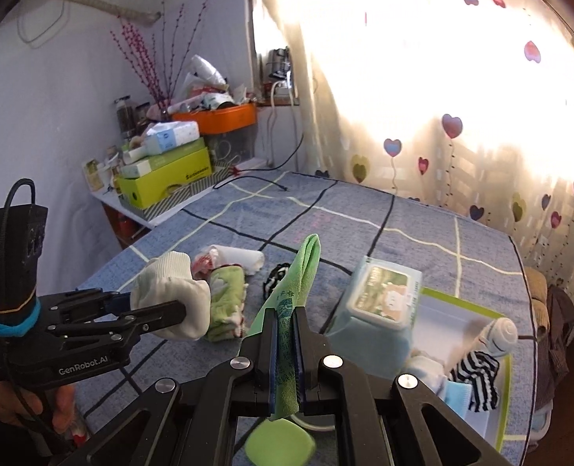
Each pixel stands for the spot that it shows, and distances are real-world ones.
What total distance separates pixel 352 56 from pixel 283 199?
0.431 meters

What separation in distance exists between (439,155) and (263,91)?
1.939 ft

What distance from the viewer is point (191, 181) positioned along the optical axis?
697 mm

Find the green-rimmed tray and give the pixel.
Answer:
[506, 382]

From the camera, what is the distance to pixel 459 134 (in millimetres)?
459

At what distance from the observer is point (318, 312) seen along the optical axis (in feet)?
0.989

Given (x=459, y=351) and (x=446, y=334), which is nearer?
(x=459, y=351)

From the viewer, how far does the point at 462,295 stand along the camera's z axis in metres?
0.298

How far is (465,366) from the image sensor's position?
171mm

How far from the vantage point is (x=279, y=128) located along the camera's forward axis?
782mm

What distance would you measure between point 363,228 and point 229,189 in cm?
36.2

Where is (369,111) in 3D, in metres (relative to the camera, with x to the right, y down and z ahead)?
(0.211, -0.314, 0.540)

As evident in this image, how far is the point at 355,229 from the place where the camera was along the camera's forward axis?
1.489ft

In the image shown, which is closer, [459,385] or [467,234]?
[459,385]

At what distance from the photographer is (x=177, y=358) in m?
0.247

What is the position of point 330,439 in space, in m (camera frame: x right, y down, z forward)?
(0.045, 0.199, 0.167)

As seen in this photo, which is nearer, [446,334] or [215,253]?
[446,334]

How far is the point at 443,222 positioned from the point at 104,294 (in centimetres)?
59.7
